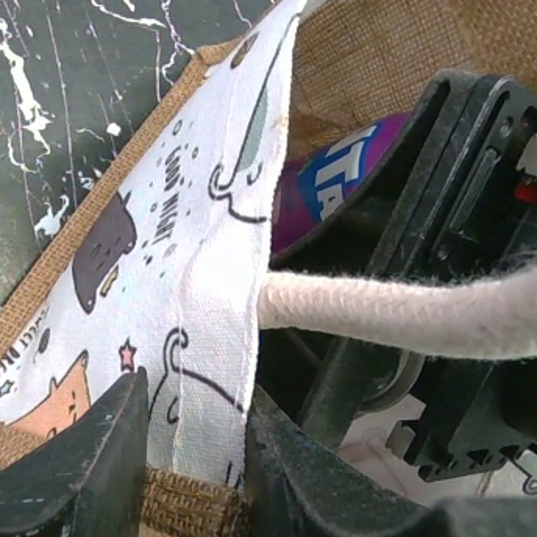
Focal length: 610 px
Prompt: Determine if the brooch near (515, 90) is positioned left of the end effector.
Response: not found

Prompt: Checking alignment with the cream handle near (522, 288): does the arm go left or right?
Response: right

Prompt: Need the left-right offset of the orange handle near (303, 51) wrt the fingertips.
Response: orange handle not visible

